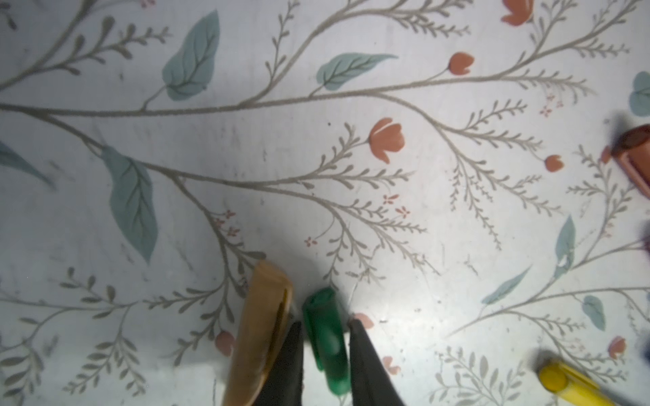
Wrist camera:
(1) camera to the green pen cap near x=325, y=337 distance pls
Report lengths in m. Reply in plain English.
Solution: The distance from the camera to the green pen cap near x=325, y=337 is 0.087 m.
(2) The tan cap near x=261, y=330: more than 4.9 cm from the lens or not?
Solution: yep
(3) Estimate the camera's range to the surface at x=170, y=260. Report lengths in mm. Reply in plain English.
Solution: The range from the camera to the surface at x=170, y=260 is 88 mm.
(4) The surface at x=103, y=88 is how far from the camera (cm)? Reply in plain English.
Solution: The surface at x=103, y=88 appears at a camera distance of 7.8 cm.
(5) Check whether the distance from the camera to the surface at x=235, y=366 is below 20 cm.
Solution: yep
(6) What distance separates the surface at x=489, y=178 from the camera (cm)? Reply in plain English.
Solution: From where the picture was taken, the surface at x=489, y=178 is about 10.0 cm away.
